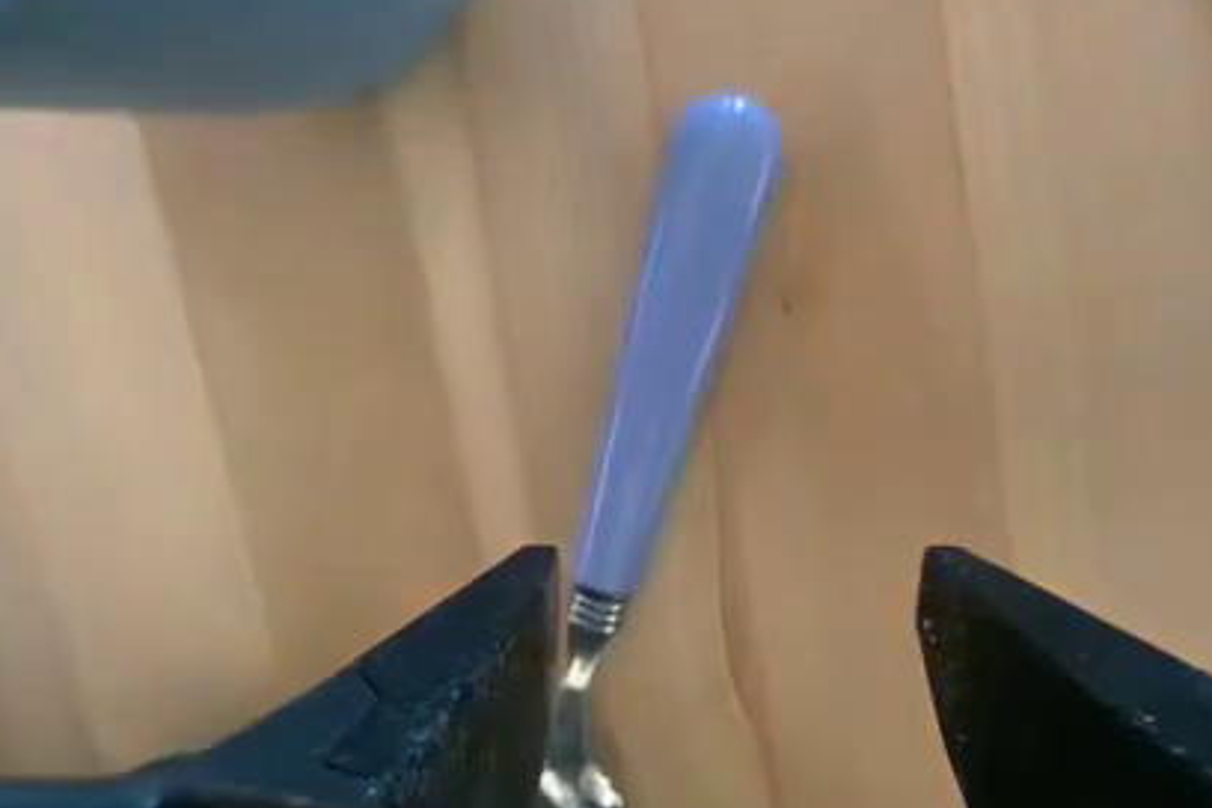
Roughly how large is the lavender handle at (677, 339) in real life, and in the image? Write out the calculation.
Real span ≈ 9.1 cm
Opposite edges: (613, 599), (738, 97)
Span in pixels = √((738 - 613)² + (599 - 97)²) = 517 px
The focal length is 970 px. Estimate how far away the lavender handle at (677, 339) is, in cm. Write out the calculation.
Distance = focal length × real span / span in pixels = 970 × 9.1 / 517 = 17.1 cm
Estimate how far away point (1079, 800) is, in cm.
7.3
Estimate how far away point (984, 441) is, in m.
0.17
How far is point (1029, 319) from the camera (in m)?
0.16
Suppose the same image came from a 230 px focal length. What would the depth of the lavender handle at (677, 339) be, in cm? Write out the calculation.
Distance = focal length × real span / span in pixels = 230 × 9.1 / 517 = 4.0 cm
